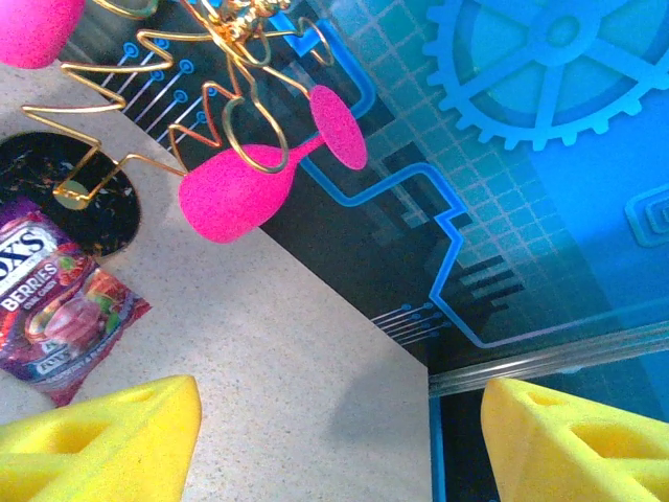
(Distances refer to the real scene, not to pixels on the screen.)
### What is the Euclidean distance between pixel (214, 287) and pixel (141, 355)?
Roughly 140 millimetres in a straight line.

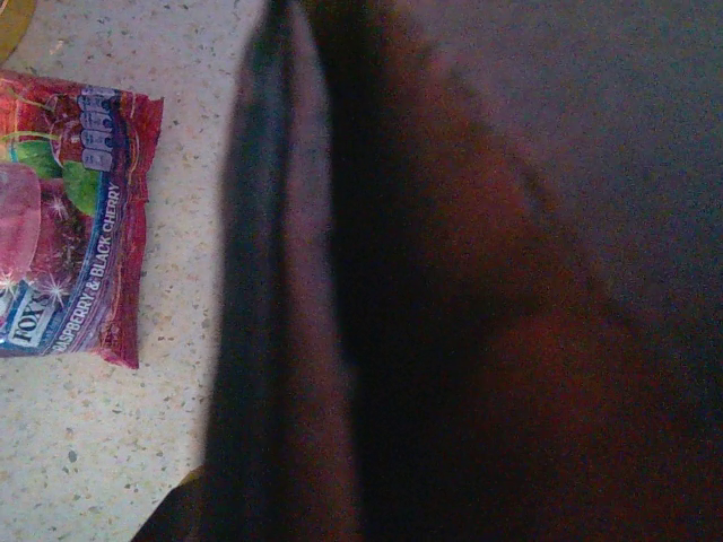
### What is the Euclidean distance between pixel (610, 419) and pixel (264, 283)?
Roughly 149 millimetres in a straight line.

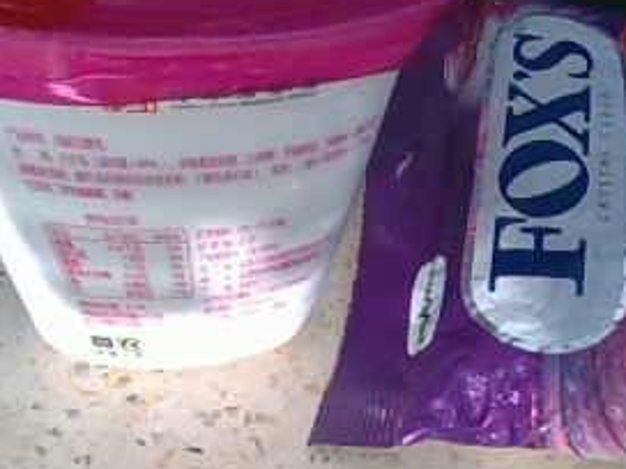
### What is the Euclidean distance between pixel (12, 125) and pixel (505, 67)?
Roughly 128 millimetres in a straight line.

